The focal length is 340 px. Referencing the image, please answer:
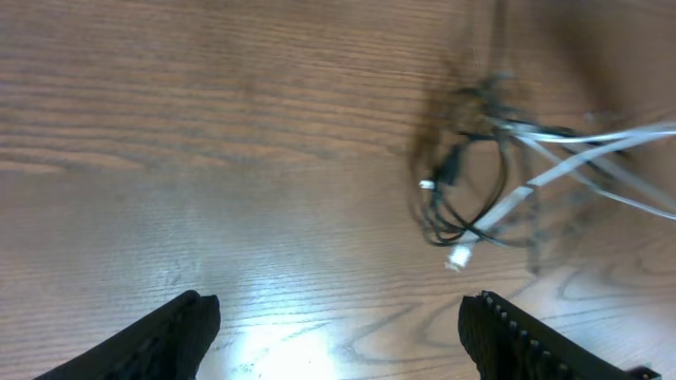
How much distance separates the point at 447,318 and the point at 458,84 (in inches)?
11.42

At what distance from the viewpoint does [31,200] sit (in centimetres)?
28.1

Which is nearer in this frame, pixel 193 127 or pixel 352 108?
pixel 193 127

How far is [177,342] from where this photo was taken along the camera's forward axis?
0.08 meters

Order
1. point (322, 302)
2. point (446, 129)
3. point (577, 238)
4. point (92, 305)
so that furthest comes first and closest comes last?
point (577, 238) > point (446, 129) > point (322, 302) > point (92, 305)

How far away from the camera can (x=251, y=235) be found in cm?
34.4

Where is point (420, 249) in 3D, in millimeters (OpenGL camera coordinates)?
(96, -71, -412)

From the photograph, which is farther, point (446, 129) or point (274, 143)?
point (446, 129)

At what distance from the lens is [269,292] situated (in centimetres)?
35.7

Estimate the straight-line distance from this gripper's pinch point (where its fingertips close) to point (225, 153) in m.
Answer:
0.27

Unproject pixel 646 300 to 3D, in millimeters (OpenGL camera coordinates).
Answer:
(514, -185, -570)

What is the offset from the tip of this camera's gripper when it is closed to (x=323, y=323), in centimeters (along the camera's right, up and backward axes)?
(-1.8, -11.5, -28.6)

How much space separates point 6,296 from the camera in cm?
28.3

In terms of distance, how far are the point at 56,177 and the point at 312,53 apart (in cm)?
25.2

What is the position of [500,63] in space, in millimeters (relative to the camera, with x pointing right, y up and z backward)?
(197, 156, -420)

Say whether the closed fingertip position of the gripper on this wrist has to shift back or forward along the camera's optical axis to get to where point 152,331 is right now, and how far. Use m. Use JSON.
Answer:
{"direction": "back", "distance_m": 0.024}

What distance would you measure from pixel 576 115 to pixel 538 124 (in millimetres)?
71

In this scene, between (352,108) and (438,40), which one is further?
(438,40)

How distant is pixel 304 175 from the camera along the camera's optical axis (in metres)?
0.35

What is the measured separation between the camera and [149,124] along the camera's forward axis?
11.94 inches

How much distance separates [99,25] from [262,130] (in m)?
0.16

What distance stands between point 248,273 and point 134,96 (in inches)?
7.66

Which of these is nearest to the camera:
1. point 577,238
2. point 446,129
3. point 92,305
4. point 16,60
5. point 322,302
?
point 16,60

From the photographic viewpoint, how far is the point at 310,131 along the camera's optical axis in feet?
1.15

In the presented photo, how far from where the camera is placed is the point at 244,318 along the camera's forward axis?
1.152 ft

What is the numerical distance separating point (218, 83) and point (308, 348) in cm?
29.2

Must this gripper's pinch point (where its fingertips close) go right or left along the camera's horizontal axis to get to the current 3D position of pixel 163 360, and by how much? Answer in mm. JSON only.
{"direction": "left", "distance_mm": 39}
